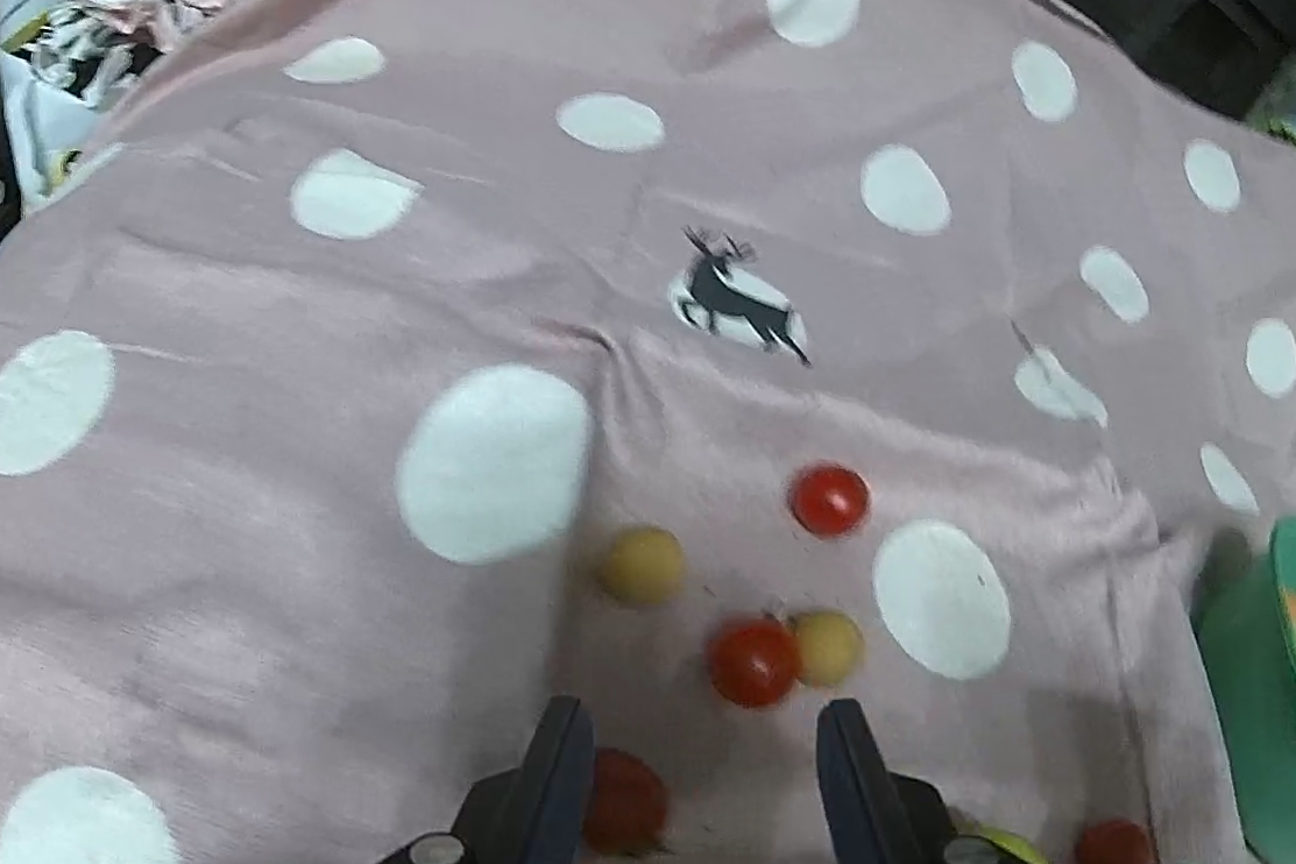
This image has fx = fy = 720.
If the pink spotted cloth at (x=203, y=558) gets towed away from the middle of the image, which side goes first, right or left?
Left
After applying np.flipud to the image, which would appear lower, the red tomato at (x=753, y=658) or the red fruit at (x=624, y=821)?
The red tomato
